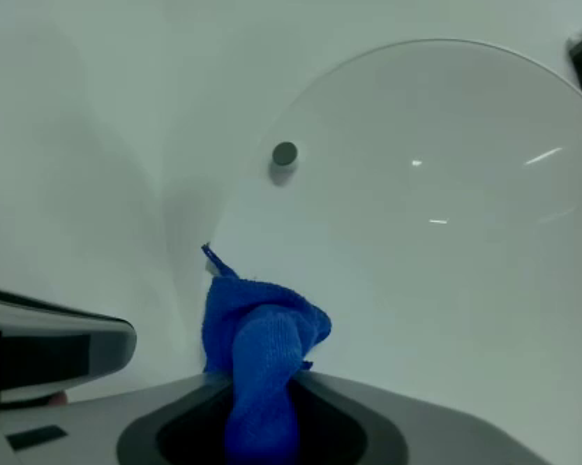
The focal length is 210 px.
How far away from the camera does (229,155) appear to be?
0.450m

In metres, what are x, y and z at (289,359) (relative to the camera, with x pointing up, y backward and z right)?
(-0.057, -0.084, 0.000)

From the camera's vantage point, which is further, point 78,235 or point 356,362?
point 78,235

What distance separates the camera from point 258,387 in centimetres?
7.2

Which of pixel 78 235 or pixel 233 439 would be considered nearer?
pixel 233 439

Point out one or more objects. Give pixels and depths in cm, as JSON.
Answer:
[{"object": "small round bumper", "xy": [285, 155], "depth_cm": 12.6}]

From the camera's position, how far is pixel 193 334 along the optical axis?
52.6 centimetres

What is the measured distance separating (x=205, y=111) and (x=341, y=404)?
57.7 centimetres

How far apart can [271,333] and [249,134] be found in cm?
43.4

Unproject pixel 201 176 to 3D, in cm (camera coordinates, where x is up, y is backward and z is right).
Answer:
(13.8, -47.4, -20.8)

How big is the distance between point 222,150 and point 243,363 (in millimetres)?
464

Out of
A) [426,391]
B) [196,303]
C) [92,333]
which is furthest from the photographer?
[196,303]

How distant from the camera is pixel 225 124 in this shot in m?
0.446

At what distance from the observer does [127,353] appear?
0.084m

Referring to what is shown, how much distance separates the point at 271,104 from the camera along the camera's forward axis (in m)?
0.413

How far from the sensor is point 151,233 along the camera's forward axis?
0.468 m

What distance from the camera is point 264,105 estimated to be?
41.8 centimetres

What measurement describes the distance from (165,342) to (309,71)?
0.741 m
